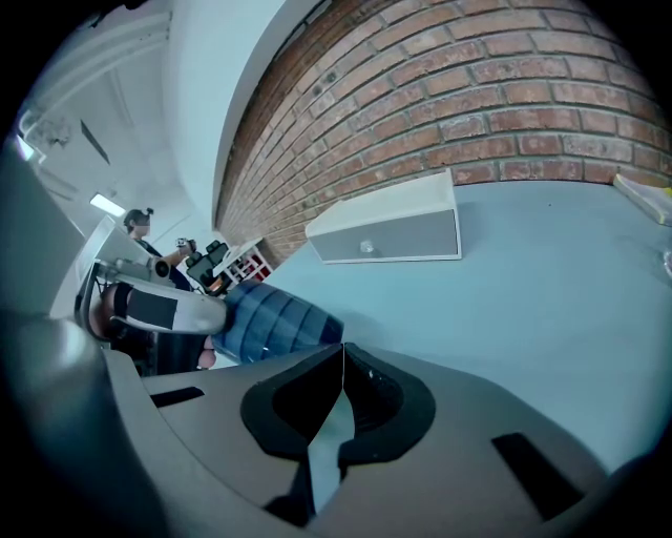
The direct distance between the white box at pixel (390,225) and the surface at (363,236) works out to 45 mm.
Between the surface at (471,295) and the surface at (437,240), the nearer to the camera turns out to be the surface at (471,295).
The direct distance between the surface at (471,295) and the surface at (435,240) works out to 73 mm.
Relative to the camera, the surface at (457,314) sits at a depth of 122 mm.
